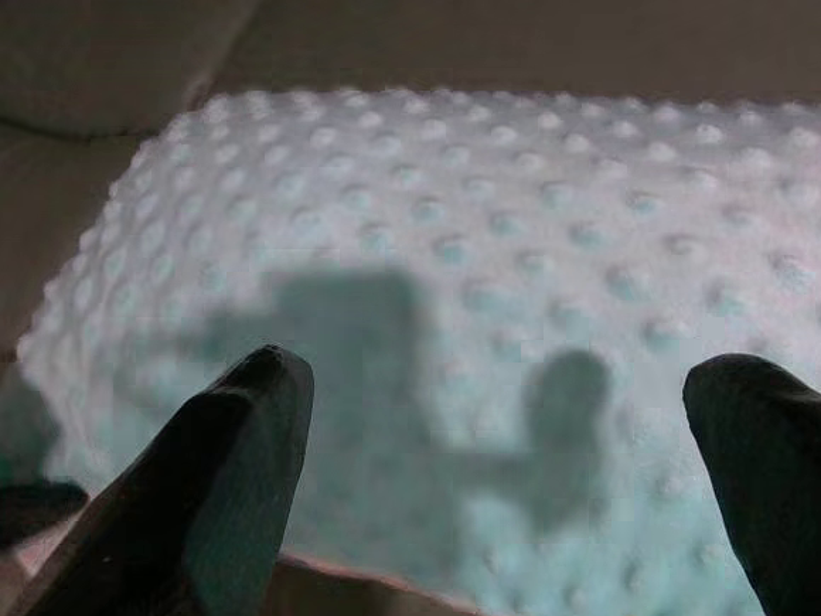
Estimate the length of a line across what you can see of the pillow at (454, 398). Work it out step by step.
True size ≈ 17.4 cm
Edge pixels: (447, 593), (467, 93)
Size in pixels = √((467 − 447)² + (593 − 93)²) = 500 px
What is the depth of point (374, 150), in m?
0.197
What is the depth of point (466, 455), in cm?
16.4
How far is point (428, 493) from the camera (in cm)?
17.0
